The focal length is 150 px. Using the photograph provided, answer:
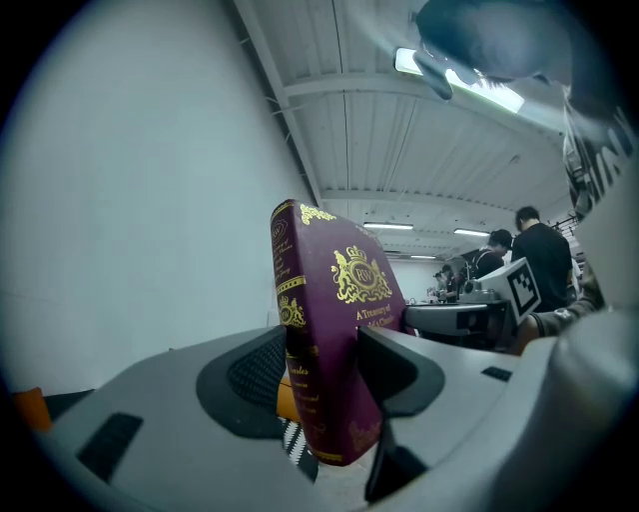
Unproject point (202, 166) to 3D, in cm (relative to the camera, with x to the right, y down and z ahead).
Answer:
(-52.3, -39.2, 50.6)

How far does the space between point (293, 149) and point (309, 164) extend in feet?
0.76

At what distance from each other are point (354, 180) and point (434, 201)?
143.0 centimetres

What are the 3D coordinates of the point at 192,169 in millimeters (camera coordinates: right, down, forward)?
(-534, -357, 462)

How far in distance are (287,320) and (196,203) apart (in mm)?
724

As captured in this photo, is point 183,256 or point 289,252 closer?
point 289,252

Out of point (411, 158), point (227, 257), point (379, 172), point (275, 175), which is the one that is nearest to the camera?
point (227, 257)

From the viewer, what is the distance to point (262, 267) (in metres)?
1.16

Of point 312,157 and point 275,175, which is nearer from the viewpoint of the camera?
point 275,175

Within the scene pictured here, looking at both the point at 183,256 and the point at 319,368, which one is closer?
the point at 319,368

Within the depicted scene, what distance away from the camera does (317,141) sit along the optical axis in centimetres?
132.7

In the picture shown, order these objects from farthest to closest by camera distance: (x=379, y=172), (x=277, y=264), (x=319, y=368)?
(x=379, y=172) → (x=277, y=264) → (x=319, y=368)

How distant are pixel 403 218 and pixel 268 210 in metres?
2.83

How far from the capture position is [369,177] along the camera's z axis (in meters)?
1.86

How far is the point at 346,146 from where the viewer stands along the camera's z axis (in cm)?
138.4

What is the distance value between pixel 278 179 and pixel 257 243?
0.60 m

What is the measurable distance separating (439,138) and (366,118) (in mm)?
809

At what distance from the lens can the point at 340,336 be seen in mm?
96

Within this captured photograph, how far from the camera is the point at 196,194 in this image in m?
0.52

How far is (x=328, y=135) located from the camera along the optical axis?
1253 mm

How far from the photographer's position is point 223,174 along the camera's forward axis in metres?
0.64

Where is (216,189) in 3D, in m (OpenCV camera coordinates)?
(-0.513, -0.323, 0.619)

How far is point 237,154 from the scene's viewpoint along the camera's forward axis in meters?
0.69
